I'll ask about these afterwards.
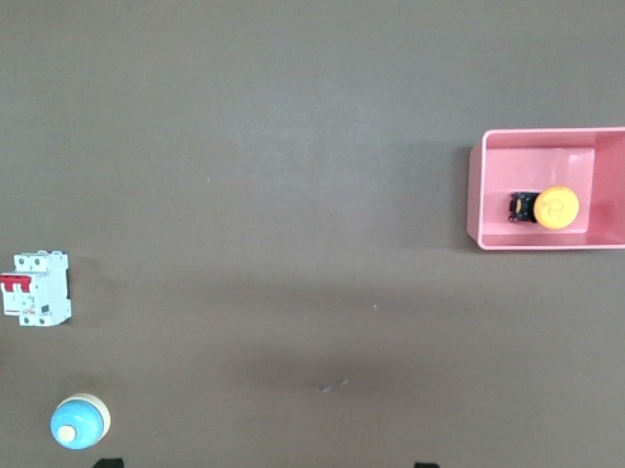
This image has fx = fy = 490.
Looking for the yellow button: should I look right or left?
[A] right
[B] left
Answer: [A] right
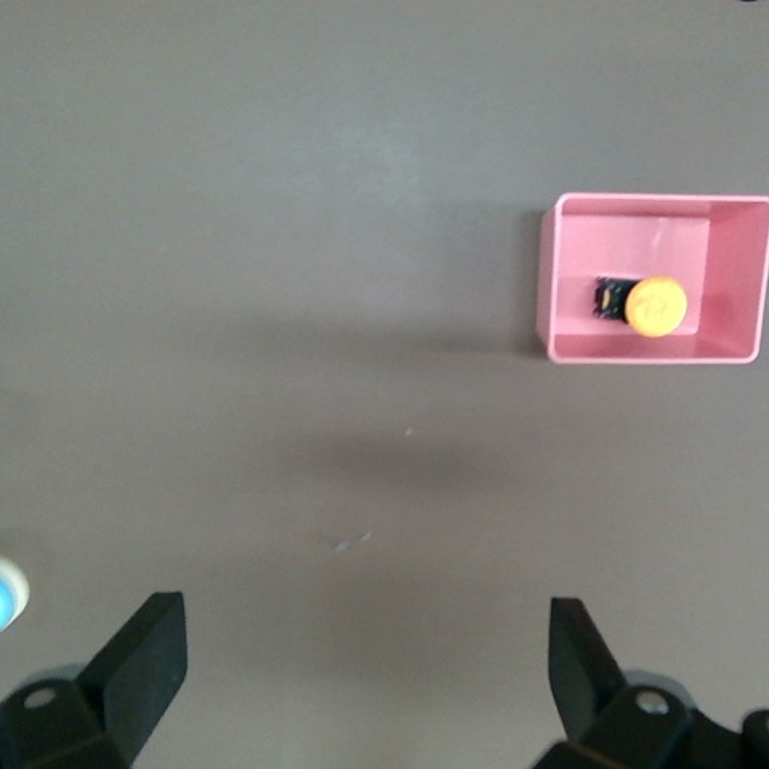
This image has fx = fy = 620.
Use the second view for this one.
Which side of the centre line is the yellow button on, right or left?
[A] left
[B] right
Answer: [B] right
